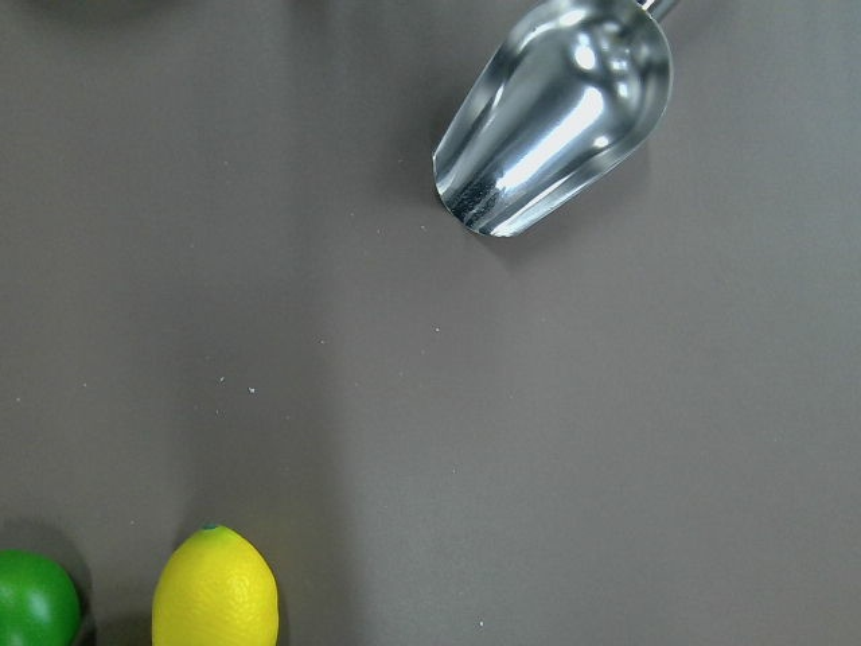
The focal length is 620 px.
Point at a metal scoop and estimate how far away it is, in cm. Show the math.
Pixel: (557, 115)
Edge pixels: (491, 56), (627, 155)
Apparent size = sqrt((627 - 491)^2 + (155 - 56)^2) = 168 px
Real size: about 9.6 cm
Depth = focal length * real size / apparent size = 620 * 9.6 / 168 = 35.4 cm
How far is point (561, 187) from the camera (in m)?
0.361
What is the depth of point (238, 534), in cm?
35.8
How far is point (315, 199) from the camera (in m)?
0.381
